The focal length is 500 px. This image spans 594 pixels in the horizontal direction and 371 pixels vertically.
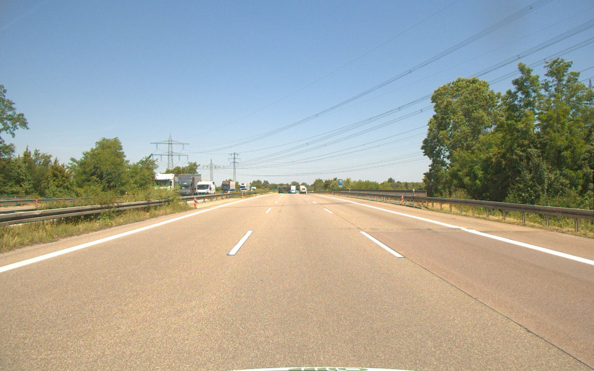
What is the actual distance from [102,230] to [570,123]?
2758cm

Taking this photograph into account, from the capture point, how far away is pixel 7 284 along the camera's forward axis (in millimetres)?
7763

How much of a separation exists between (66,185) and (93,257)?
62.2 m

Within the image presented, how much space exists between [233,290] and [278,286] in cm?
83

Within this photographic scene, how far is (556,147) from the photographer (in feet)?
95.9

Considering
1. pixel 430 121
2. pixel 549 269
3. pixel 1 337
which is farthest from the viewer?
pixel 430 121

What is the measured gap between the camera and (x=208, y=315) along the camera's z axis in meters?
5.95

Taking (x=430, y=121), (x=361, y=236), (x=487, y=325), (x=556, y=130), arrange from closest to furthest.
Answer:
(x=487, y=325)
(x=361, y=236)
(x=556, y=130)
(x=430, y=121)

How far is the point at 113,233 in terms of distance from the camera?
16.1m

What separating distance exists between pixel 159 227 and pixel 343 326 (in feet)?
46.8

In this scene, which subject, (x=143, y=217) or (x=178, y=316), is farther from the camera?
(x=143, y=217)

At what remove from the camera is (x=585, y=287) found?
7.82 metres

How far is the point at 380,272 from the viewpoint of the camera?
358 inches

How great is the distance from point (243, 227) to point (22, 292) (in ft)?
38.1

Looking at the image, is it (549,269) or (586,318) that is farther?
(549,269)

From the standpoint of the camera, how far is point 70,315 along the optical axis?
596 centimetres

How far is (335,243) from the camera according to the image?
13687mm

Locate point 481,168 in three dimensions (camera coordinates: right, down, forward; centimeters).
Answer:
(1360, -101, 3774)

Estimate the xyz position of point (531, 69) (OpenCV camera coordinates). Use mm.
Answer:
(14653, -6917, 31954)

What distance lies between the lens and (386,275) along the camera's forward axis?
28.7 feet

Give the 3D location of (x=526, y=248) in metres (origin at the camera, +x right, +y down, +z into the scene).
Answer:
(5.67, 1.60, 12.62)

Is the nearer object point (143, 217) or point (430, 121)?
point (143, 217)

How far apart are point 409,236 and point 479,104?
42.8m
